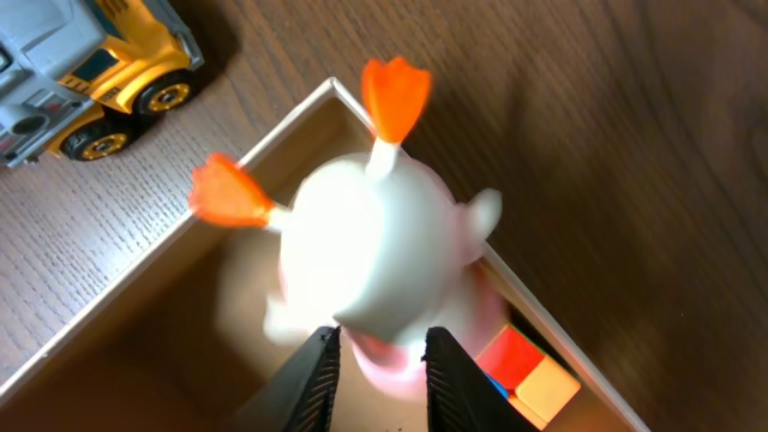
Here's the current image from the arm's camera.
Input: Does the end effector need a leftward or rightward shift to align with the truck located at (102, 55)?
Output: left
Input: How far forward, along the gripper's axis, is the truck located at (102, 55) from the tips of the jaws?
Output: 9.9 centimetres
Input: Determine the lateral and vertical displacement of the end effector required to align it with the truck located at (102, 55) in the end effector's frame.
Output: left by 11.5 centimetres, then up by 6.5 centimetres
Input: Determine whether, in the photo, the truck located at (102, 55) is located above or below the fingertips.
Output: above
